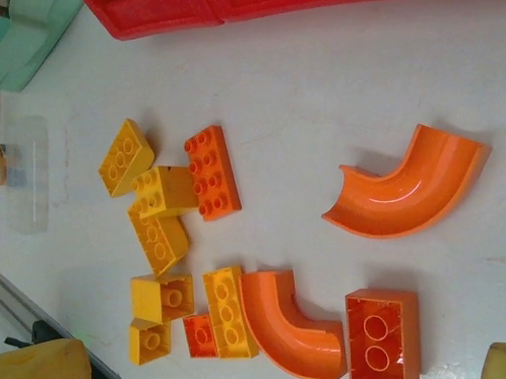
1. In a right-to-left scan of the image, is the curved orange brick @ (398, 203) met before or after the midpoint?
before
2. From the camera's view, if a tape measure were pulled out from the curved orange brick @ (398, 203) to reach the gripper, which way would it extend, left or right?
left
